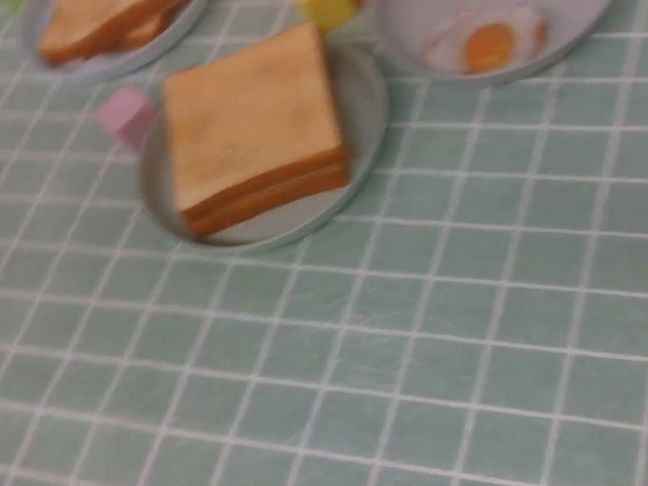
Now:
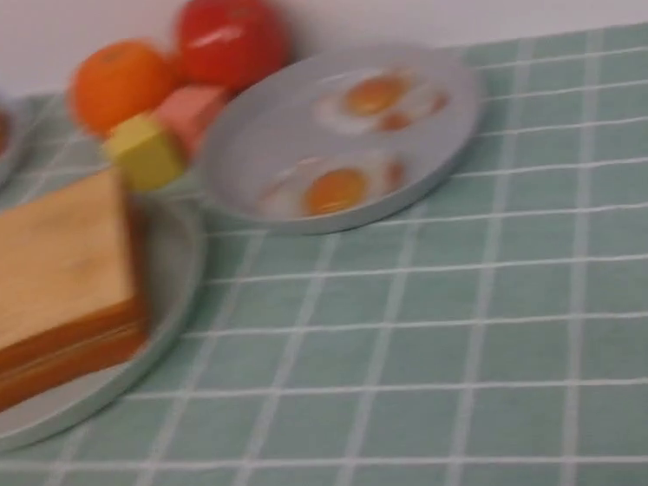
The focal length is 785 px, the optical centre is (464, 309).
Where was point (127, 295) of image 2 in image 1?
[335, 143]
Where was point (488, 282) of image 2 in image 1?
[615, 144]
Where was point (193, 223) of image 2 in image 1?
[371, 68]
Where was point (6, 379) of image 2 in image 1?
[250, 200]
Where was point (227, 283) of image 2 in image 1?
[404, 127]
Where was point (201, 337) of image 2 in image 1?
[387, 173]
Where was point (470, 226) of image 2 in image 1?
[603, 88]
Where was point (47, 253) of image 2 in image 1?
[271, 101]
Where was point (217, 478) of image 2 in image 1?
[409, 286]
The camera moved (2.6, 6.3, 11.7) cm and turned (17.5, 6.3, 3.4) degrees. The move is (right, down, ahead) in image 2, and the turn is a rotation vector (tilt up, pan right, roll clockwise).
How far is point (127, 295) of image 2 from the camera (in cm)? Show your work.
In image 1: (335, 143)
Lens distortion: small
With the camera's turn undone = (335, 143) rotated by (-17.5, -6.3, -3.4) degrees = (244, 395)
Shift in x = 244 - 127 = 117 px
Pixels from centre = 244 - 464 = -220 px
Depth = (focal length · move right - pixels from centre · move ahead) / shift = (785 · 2.6 - (-220) · 11.7) / 117 = (2041 - (-2574)) / 117 = 4615 / 117 = 39.4 cm
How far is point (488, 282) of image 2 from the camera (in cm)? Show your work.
In image 1: (615, 144)
Lens distortion: small
With the camera's turn undone = (615, 144) rotated by (-17.5, -6.3, -3.4) degrees = (522, 381)
Shift in y = 381 - 282 = 99 px
Pixels from centre = 381 - 309 = 72 px
Depth = (focal length · move down - pixels from centre · move ahead) / shift = (785 · 6.3 - 72 · 11.7) / 99 = (4945.5 - 842.4) / 99 = 4103.1 / 99 = 41.4 cm
